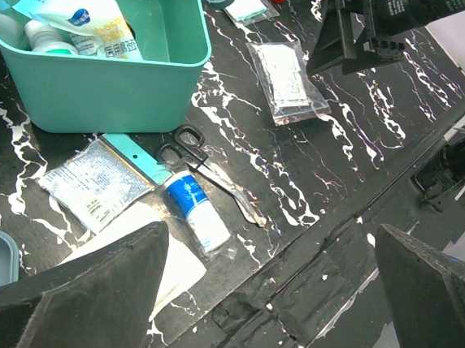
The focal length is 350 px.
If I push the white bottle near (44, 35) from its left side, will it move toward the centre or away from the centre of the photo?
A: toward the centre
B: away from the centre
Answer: A: toward the centre
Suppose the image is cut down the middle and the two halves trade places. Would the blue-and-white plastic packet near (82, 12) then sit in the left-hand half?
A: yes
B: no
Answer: B: no
